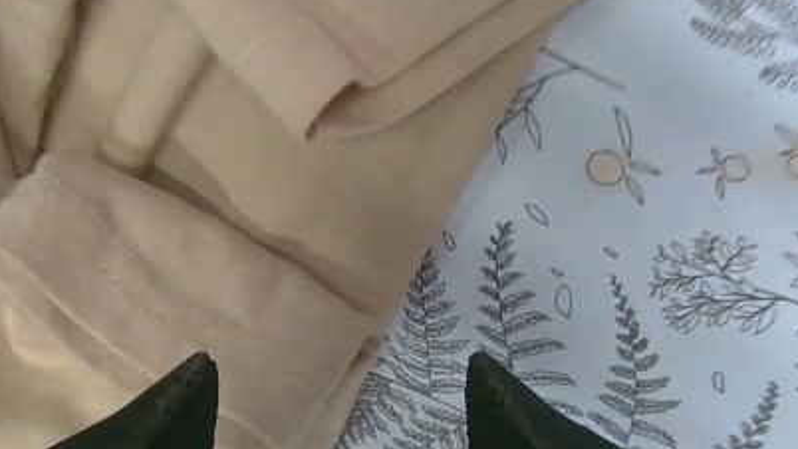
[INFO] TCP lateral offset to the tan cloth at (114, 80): Left: 62 millimetres
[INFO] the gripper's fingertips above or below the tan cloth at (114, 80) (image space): Below
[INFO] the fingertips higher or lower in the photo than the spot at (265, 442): Higher
